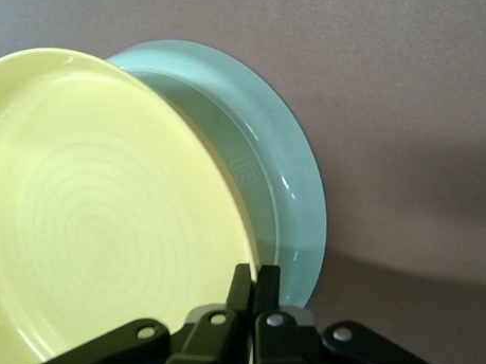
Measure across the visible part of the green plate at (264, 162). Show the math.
Actual size ≈ 13.5 cm
Edge pixels: (167, 40), (322, 258)
Size in the image = sqrt((322 - 167)^2 + (258 - 40)^2) = 267 px
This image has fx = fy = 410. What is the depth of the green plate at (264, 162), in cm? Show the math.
Depth = focal length * actual size / size in the image = 410 * 13.5 / 267 = 20.7 cm
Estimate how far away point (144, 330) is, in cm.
11.0
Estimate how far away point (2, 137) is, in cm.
20.3
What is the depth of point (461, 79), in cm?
16.4
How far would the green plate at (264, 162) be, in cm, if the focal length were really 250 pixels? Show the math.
Depth = focal length * actual size / size in the image = 250 * 13.5 / 267 = 12.6 cm
